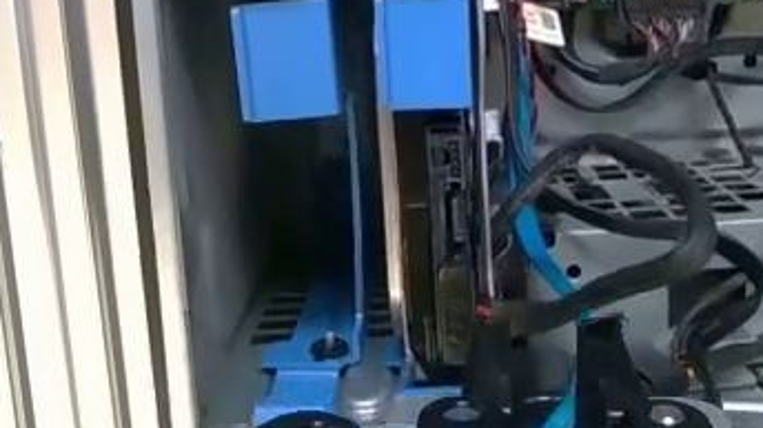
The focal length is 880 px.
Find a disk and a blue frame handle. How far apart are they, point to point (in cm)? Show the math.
Disk: at (442, 214), depth ≈ 20.5 cm
Blue frame handle: at (424, 43), depth ≈ 19.4 cm
Gap across the image ≈ 3.9 cm
Depth gap = 20.5 - 19.4 = 1.1 cm
Distance = √(gap across the image² + depth gap²) = √(3.9² + 1.1²) = 4.1 cm
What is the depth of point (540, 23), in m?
0.29
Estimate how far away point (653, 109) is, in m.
0.35
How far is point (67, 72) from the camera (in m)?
0.33
